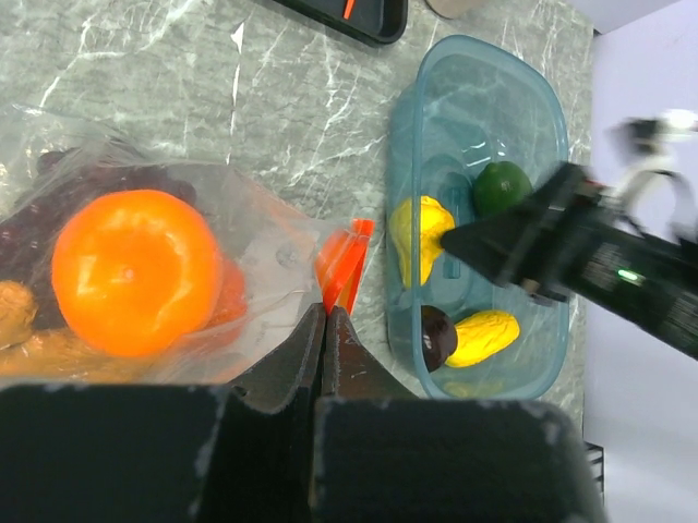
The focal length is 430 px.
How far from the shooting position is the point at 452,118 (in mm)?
506

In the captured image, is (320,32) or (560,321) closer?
(320,32)

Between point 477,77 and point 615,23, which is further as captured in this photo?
point 615,23

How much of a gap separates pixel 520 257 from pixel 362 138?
7.92 inches

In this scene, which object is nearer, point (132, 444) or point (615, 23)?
point (132, 444)

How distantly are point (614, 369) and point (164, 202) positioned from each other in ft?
2.401

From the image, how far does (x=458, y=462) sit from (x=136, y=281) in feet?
0.672

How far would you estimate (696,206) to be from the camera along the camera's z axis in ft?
2.023

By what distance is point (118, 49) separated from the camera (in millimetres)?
305

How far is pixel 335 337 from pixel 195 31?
0.327m

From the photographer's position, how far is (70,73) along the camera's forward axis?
28.8 centimetres

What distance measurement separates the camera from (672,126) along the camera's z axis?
0.296 meters

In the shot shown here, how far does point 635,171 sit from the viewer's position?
0.308 m

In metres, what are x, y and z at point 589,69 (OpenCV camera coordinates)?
(0.405, -0.327, 0.707)

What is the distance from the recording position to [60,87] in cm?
28.4

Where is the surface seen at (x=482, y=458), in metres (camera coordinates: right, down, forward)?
(0.010, 0.014, 0.030)

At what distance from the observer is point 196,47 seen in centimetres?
33.7

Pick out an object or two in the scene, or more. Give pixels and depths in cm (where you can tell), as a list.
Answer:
- orange (133, 272): 20.3 cm
- tub (496, 98): 55.7 cm
- zipper (340, 265)
